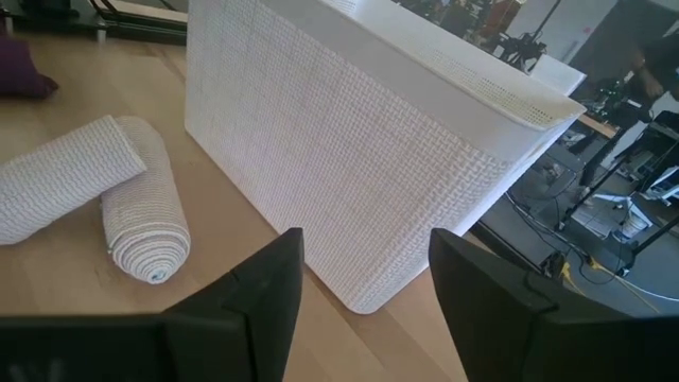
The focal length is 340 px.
Query: Need to know the nearer one: the spot at pixel (158, 310) or the spot at pixel (226, 104).
Result: spot at pixel (158, 310)
Query: Is the spot at pixel (520, 312) nearer the camera than the spot at pixel (326, 57), or is it the reverse?
Result: spot at pixel (520, 312)
Query: Estimate the true distance between the spot at pixel (520, 312) and the spot at pixel (250, 213). [centimetres] A rough figure will do.
Result: 33
Query: Let me check the distance from the spot at pixel (158, 310) to the spot at pixel (326, 57). [centimetres] A rough figure will do.
Result: 22
